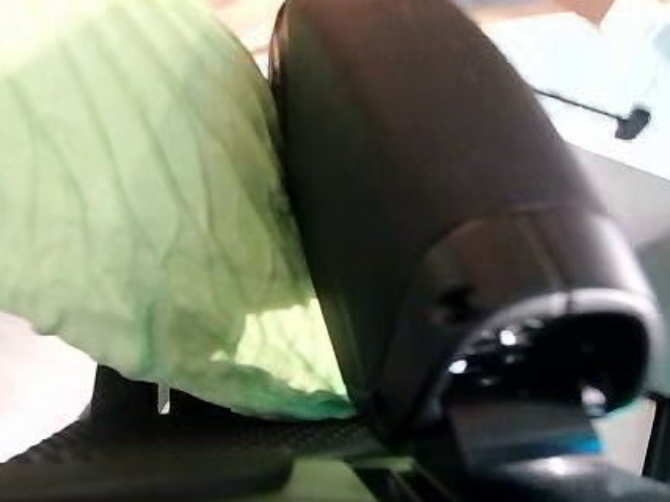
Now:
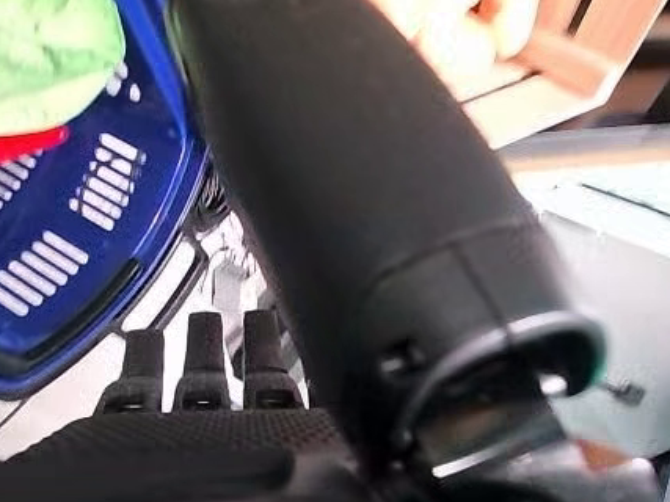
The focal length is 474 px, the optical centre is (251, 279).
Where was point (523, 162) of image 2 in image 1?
hidden
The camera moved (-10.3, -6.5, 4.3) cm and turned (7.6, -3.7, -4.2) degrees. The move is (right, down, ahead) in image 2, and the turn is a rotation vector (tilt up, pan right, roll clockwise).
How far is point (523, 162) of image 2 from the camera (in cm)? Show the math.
In image 1: hidden, so can't triangulate
Estimated depth ≈ 48.9 cm
